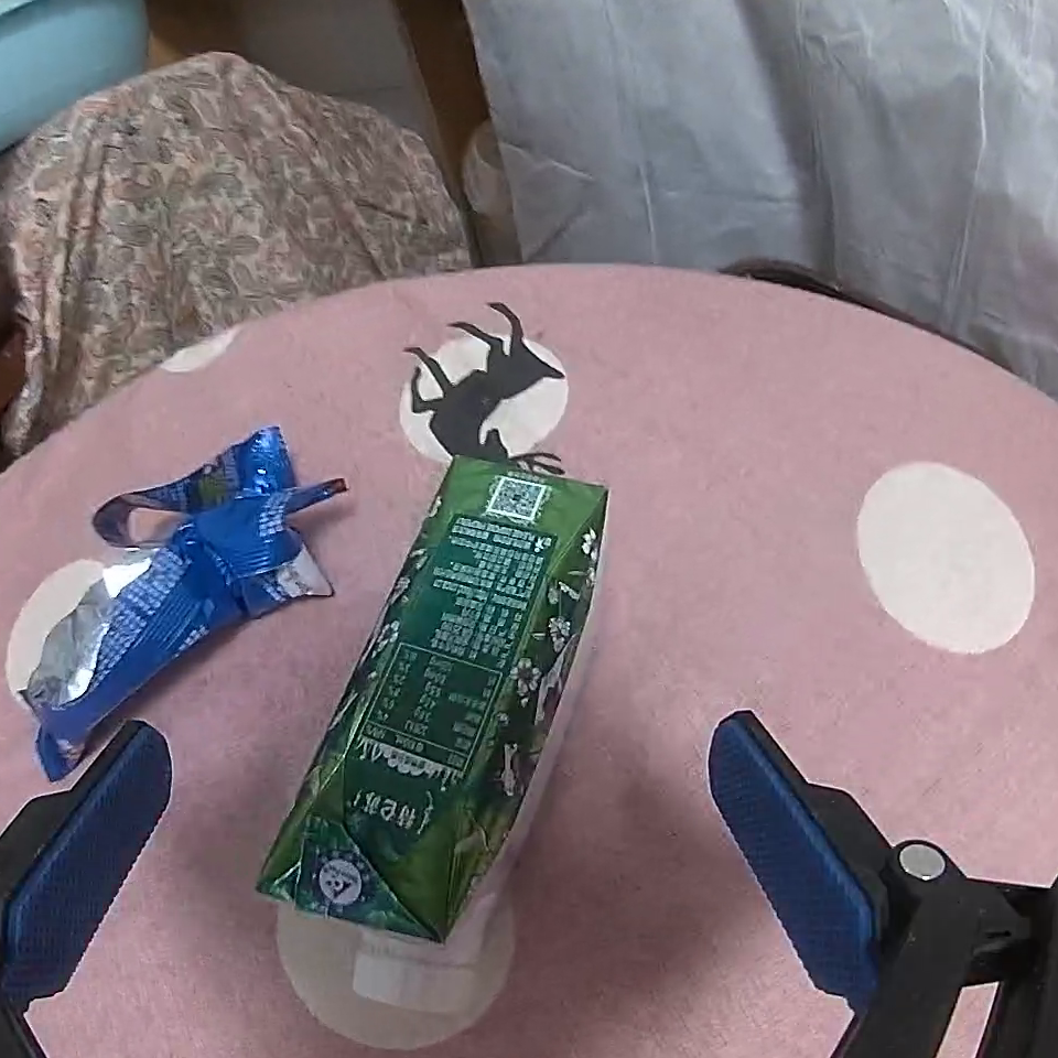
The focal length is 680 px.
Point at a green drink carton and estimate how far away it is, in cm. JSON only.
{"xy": [428, 757], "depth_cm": 13.5}
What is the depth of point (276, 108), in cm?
58.6
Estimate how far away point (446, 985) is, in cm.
14.8
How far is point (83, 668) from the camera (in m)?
0.18
